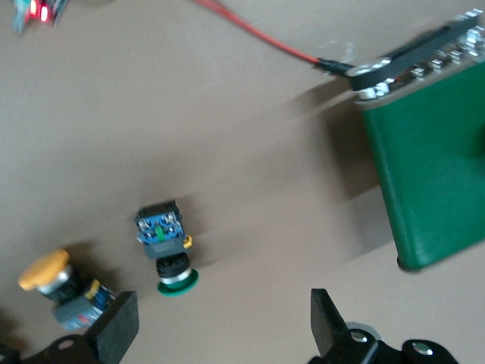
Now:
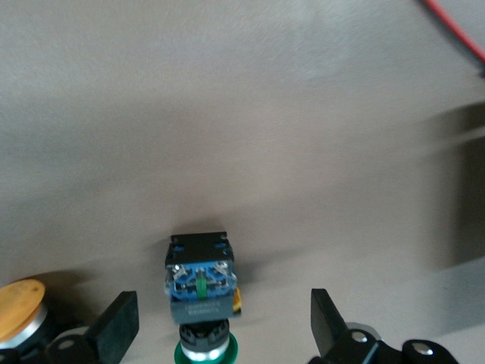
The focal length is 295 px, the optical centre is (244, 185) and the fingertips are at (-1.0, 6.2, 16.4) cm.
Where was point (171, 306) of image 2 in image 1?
[143, 248]
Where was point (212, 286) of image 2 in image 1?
[166, 231]
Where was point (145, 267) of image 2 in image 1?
[128, 232]
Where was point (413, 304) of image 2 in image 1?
[328, 235]
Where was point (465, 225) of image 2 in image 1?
[347, 170]
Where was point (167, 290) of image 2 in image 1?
[139, 238]
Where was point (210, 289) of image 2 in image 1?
[165, 233]
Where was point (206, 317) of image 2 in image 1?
[167, 252]
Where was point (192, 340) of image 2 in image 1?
[163, 270]
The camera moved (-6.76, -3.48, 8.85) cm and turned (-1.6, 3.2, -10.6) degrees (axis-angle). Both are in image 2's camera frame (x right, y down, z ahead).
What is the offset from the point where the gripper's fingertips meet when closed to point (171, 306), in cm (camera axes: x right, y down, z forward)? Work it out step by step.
Match in image 1: (143, 248)
Lens distortion: small
With the camera's turn undone = (143, 248) rotated by (1.6, -3.2, 10.6) degrees = (115, 219)
Disparity in y = 219 - 306 = -87 px
Pixels from centre = 219 - 185 = 34 px
Depth = (focal length · move down - pixels from centre · move ahead) / disparity = (295 · (-3.48) - 34 · 8.85) / (-87) = (-1026.6 - 300.9) / (-87) = -1327.5 / (-87) = 15.3 cm
Right of the camera = (x - centre x) · depth / focal length = (171 - 244) · 15.3 / 295 = -3.8 cm
Down from the camera = (y - centre y) · depth / focal length = (306 - 185) · 15.3 / 295 = 6.3 cm
Offset = (right, down, depth) - fingertips = (-3.8, 6.3, 15.3) - (-1.0, 6.2, 16.4) = (-2.8, 0.1, -1.1) cm
If I closed now, would that point be between the fingertips? maybe
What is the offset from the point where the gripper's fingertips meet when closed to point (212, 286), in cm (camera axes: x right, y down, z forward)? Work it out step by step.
Match in image 1: (166, 231)
Lens distortion: small
With the camera's turn undone = (166, 231) rotated by (1.6, -3.2, 10.6) degrees = (142, 207)
Disparity in y = 207 - 286 = -79 px
Pixels from centre = 207 - 185 = 22 px
Depth = (focal length · move down - pixels from centre · move ahead) / disparity = (295 · (-3.48) - 22 · 8.85) / (-79) = (-1026.6 - 194.7) / (-79) = -1221.3 / (-79) = 15.5 cm
Right of the camera = (x - centre x) · depth / focal length = (212 - 244) · 15.5 / 295 = -1.7 cm
Down from the camera = (y - centre y) · depth / focal length = (286 - 185) · 15.5 / 295 = 5.3 cm
Offset = (right, down, depth) - fingertips = (-1.7, 5.3, 15.5) - (-1.0, 6.2, 16.4) = (-0.7, -0.9, -0.9) cm
If I closed now, would that point be between the fingertips? maybe
